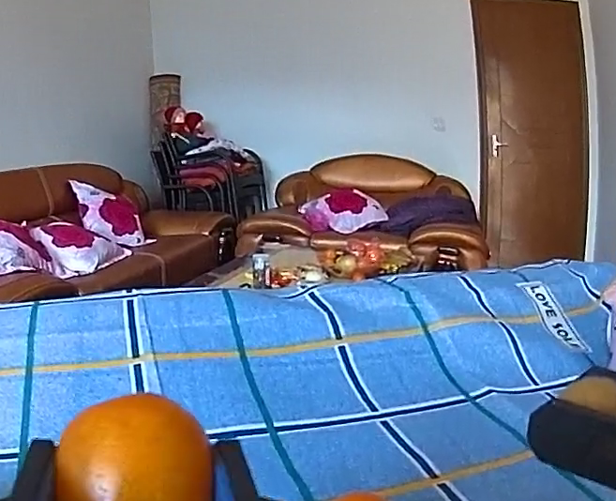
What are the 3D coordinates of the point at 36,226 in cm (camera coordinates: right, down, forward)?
(-127.1, -13.1, 249.2)

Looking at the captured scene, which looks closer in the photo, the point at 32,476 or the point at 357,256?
the point at 32,476

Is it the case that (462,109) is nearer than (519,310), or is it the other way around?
(519,310)

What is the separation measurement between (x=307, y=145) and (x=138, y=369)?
407.6 centimetres

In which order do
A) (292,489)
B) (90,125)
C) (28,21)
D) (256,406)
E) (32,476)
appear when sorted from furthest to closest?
(90,125), (28,21), (256,406), (292,489), (32,476)

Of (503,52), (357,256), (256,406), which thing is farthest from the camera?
(503,52)

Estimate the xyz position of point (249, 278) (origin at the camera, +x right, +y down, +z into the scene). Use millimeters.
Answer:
(-194, 92, 1907)

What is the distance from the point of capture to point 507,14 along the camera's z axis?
155.60 inches

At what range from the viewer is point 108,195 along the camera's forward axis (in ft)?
10.325

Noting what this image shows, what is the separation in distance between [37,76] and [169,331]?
130.52 inches

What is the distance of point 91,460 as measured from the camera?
94 mm

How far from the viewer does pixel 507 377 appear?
0.438 m

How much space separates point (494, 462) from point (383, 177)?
3.649 meters

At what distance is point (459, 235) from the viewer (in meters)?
3.326

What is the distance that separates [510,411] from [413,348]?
0.097 meters

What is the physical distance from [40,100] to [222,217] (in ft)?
4.470

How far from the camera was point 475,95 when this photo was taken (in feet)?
13.424

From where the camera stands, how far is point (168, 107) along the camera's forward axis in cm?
437.8

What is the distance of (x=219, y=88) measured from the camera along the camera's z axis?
4426mm

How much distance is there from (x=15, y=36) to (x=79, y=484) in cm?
354.3

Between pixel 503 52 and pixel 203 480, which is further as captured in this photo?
pixel 503 52

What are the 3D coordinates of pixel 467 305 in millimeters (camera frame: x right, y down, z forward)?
(144, 45, 497)

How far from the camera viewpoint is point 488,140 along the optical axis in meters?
4.136
